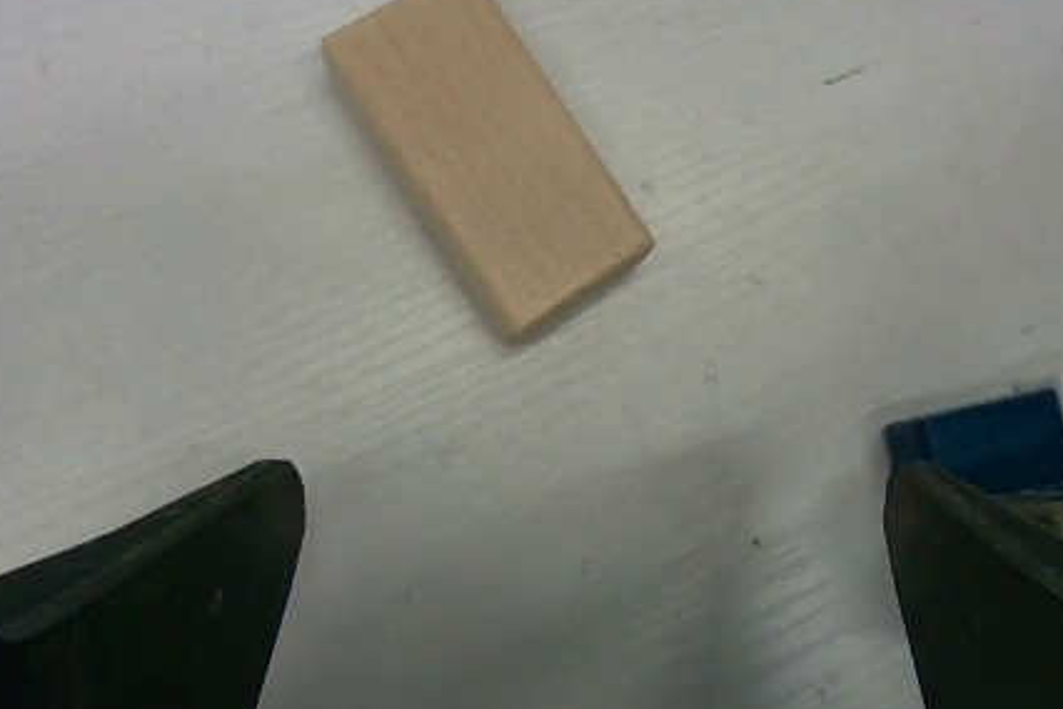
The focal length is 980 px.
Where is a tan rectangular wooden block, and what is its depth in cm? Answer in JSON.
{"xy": [502, 176], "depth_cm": 16.3}
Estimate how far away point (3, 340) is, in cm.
15.9
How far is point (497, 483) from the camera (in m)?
0.176
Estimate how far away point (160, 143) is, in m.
0.169
